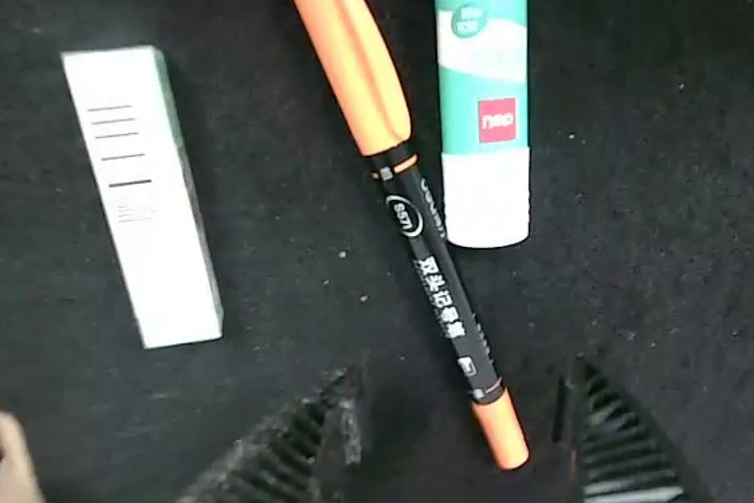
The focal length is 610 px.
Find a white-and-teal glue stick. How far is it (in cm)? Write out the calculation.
Pixel: (483, 136)
Edge pixels: (441, 119), (526, 117)
Size in the image = √((526 − 441)² + (119 − 117)²) = 85 px
Physical size ≈ 1.9 cm
Distance = focal length × physical size / size in the image = 610 × 1.9 / 85 = 13.6 cm
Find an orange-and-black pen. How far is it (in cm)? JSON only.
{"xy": [431, 271], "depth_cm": 15.2}
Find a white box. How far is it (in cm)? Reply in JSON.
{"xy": [141, 196], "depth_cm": 12.7}
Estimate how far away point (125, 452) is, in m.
0.155
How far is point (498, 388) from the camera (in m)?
0.166
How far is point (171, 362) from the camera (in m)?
0.149
